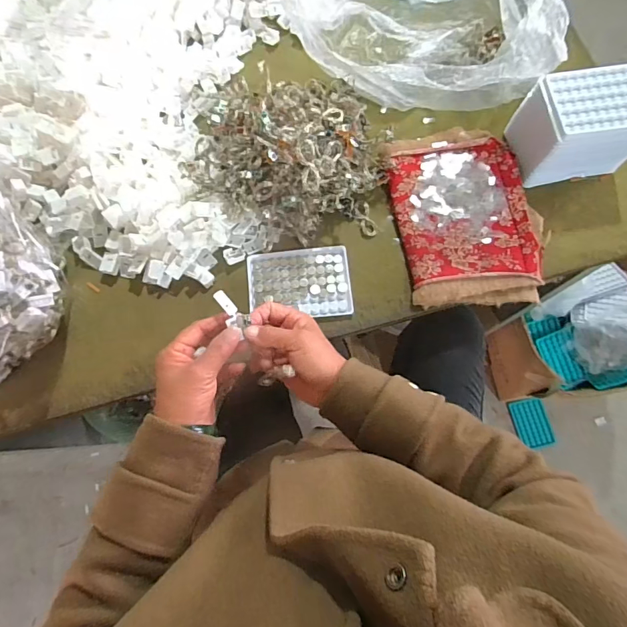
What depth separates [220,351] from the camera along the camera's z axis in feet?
1.335

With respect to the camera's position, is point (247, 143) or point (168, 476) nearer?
point (168, 476)

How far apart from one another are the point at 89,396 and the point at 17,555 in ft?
3.173

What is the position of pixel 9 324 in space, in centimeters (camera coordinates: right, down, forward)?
(-32.7, 1.2, 45.1)

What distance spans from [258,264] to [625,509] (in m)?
1.132

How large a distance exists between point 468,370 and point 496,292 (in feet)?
0.377

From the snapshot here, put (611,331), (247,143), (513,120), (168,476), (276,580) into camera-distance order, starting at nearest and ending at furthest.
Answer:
1. (276,580)
2. (168,476)
3. (247,143)
4. (513,120)
5. (611,331)

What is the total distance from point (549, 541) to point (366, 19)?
0.610 m

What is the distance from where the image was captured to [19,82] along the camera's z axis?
23.09 inches

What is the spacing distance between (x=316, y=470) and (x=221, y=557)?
0.098m

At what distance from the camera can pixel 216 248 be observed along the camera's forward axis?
54.6cm

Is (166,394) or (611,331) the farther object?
(611,331)

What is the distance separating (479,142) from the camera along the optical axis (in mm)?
555

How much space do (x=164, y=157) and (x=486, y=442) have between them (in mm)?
516

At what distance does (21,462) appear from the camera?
1.169 meters

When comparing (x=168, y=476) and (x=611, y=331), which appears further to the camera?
(x=611, y=331)

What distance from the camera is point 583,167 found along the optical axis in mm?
540

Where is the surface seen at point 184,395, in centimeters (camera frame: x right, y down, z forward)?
(-11.8, 7.5, 38.1)

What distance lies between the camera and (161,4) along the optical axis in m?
0.589

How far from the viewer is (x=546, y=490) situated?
0.338 meters

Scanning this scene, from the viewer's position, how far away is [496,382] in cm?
113.4

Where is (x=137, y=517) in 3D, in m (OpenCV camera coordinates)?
(-0.147, 0.170, 0.348)

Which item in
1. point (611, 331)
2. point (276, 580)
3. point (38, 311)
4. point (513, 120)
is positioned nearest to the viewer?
point (276, 580)
